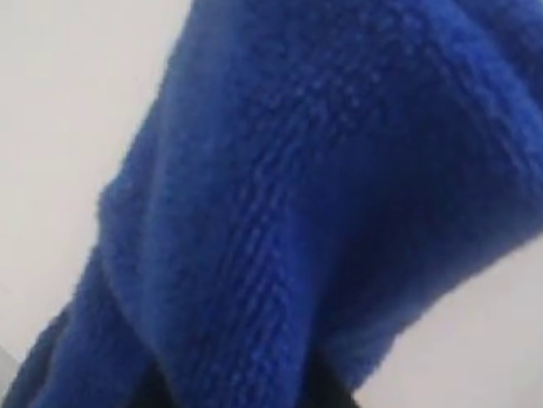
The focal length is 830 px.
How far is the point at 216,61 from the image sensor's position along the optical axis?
0.331 ft

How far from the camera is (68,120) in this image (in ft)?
0.992

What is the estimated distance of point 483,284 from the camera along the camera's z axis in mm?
300

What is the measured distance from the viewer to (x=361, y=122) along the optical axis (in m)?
0.098

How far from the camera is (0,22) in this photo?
0.996 feet

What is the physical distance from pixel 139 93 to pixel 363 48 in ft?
0.708

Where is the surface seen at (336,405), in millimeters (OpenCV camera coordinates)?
(8, 24, 100)

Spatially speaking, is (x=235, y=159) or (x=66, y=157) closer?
(x=235, y=159)

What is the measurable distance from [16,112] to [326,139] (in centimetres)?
23.0

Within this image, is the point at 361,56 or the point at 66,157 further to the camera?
the point at 66,157

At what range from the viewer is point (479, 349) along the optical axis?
29.9 centimetres

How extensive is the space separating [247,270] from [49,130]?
0.222 metres

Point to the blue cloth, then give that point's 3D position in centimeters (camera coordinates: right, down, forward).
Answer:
[351, 181], at (1.0, -0.3, 10.1)

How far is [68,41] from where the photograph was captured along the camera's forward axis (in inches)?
11.94

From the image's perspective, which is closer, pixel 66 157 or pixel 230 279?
pixel 230 279

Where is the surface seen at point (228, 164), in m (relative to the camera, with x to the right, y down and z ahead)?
(-0.005, -0.005, 0.097)

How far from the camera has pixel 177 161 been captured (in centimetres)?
10.1

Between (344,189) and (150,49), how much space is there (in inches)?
8.50
